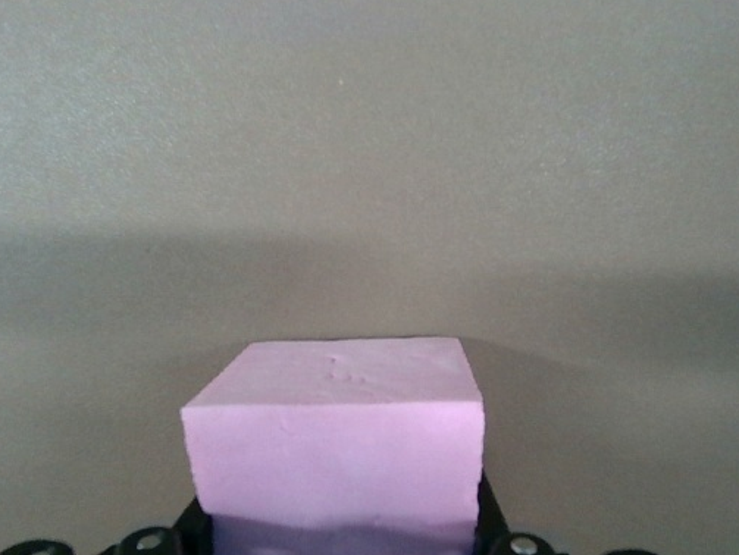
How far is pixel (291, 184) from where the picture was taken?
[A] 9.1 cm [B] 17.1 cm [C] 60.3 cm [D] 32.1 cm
[B]
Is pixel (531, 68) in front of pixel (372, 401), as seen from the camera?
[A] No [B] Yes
[A]
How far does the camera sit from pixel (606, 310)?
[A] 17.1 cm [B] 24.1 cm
[A]
